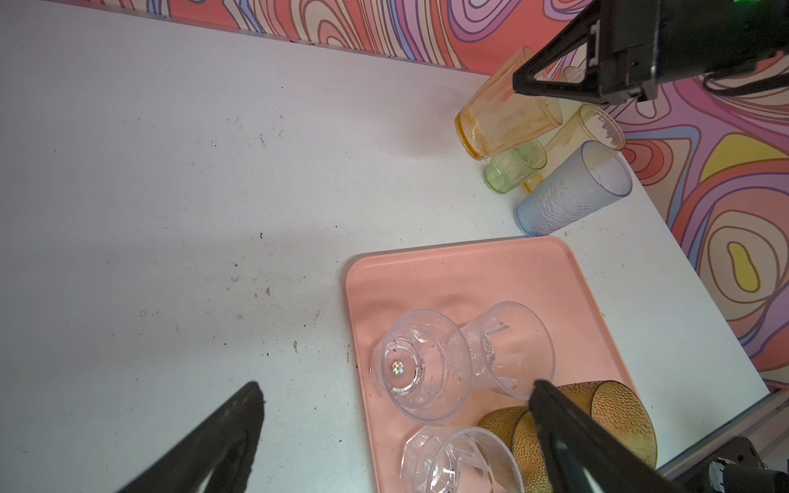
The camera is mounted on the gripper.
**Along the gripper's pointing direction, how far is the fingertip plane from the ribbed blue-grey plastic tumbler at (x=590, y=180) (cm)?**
Still 27.5 cm.

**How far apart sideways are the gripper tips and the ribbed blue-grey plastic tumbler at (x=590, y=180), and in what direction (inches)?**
About 9.5 in to the right.

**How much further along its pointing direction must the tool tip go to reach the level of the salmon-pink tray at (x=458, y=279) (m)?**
Something like 0.254 m.

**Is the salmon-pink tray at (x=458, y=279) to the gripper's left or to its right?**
Right!

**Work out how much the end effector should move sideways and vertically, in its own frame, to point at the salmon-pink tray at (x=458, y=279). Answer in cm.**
Go 8.6 cm to the right and 12.7 cm down.

